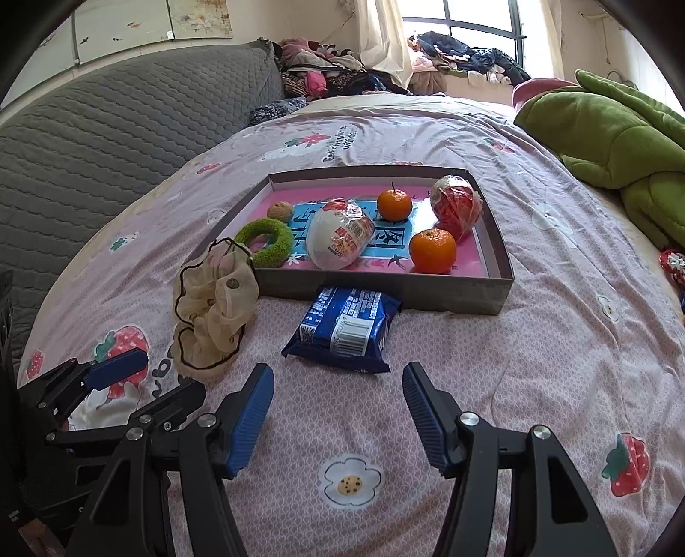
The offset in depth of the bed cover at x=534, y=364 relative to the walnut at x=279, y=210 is -14.7 cm.
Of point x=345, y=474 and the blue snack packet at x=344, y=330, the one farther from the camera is the blue snack packet at x=344, y=330.
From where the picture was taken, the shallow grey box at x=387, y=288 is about 18.6 cm away.
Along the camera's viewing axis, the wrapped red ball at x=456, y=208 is 21.8 cm out.
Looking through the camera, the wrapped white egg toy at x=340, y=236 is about 20.3 cm away.
